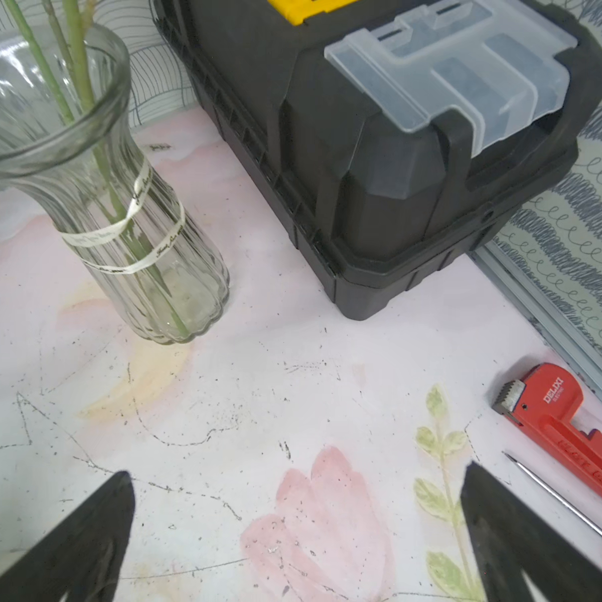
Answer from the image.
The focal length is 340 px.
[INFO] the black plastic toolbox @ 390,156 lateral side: right
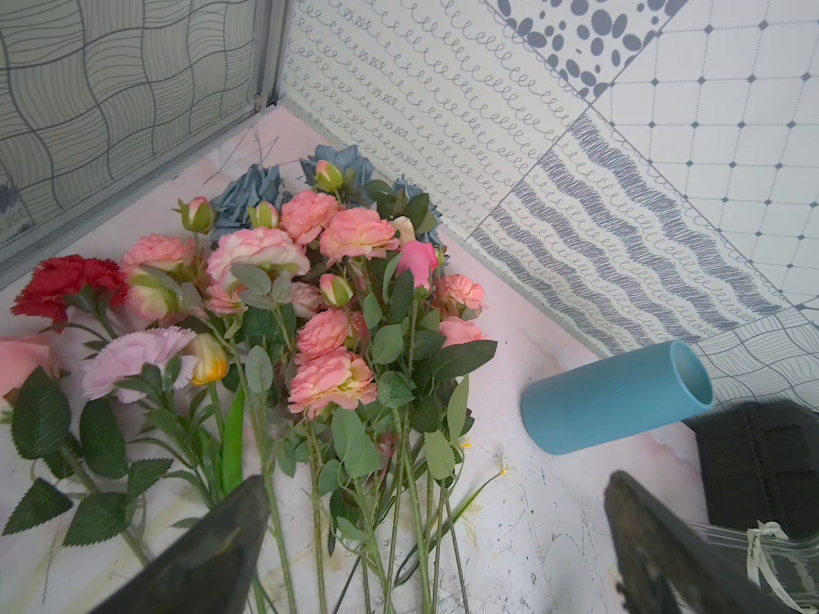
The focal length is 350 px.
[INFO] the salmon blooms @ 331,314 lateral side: left
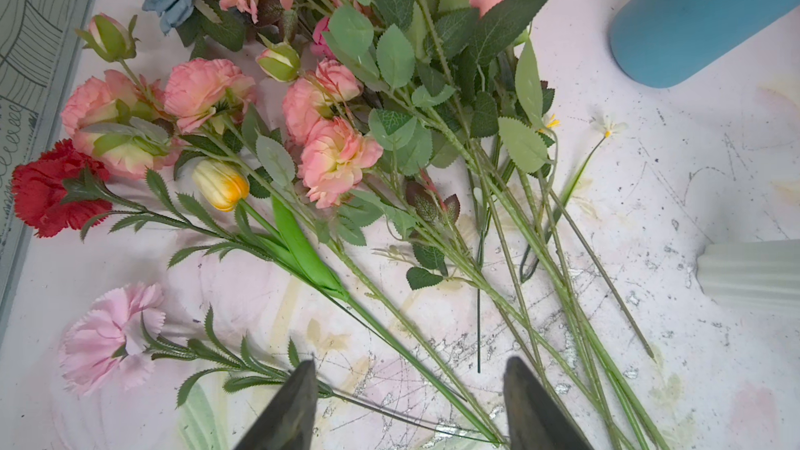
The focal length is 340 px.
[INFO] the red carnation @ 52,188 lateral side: left
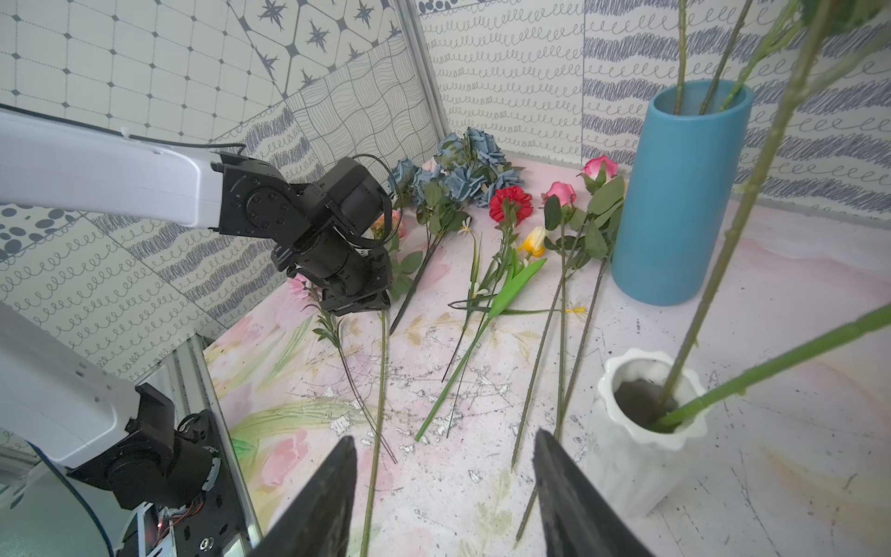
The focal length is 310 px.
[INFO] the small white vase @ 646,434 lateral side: right
